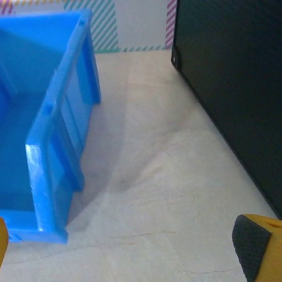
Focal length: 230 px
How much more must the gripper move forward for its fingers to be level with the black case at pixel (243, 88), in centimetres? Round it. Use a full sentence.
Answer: The approach depth from the fingertips to the black case at pixel (243, 88) is about 13 cm.
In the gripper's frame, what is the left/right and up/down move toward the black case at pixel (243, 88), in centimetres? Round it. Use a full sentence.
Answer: Centering the claw on the black case at pixel (243, 88) means moving it 11 cm to the right and 3 cm up.
